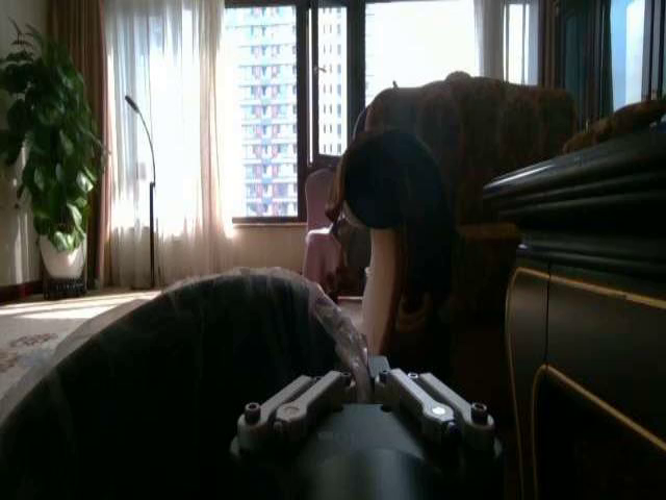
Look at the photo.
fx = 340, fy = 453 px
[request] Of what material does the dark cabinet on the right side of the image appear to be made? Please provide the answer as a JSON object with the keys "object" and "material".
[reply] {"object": "dark cabinet", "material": "wood"}
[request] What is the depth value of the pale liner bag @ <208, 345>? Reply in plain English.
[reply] The pale liner bag @ <208, 345> is at a depth of 0.8 ft.
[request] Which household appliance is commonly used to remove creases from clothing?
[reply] An iron
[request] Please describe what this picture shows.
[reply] The picture shows a dim living room seen from behind a robotic gripper, with a dark rounded object edged in clear plastic in front, an upholstered seat and dark cabinet to the right, and a tall plant beside a bright curtained window overlooking a high-rise building.
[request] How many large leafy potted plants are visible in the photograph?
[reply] One
